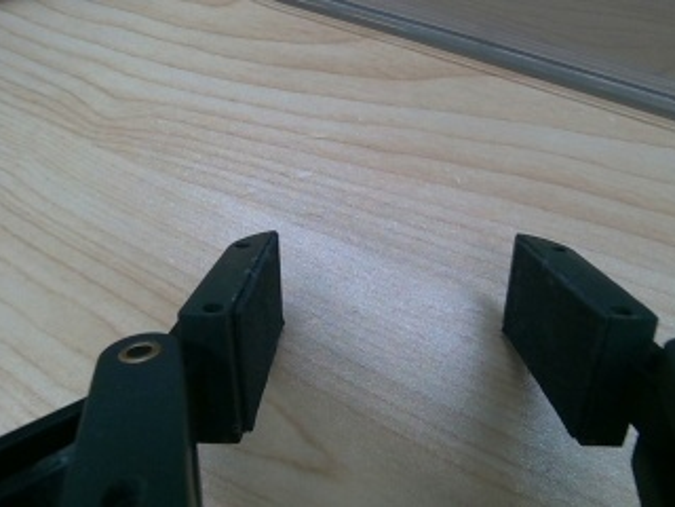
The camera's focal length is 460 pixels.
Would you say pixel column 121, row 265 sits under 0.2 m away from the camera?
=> Yes
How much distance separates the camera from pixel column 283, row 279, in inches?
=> It's about 4.6 in away.
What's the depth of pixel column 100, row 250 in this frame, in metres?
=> Maybe 0.122 m.
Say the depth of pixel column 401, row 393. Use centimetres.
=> That's 10.1 cm.
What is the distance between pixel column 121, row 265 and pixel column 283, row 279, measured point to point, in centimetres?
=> Roughly 4.2 cm.
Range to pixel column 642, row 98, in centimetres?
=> I'd say 14.1 cm.
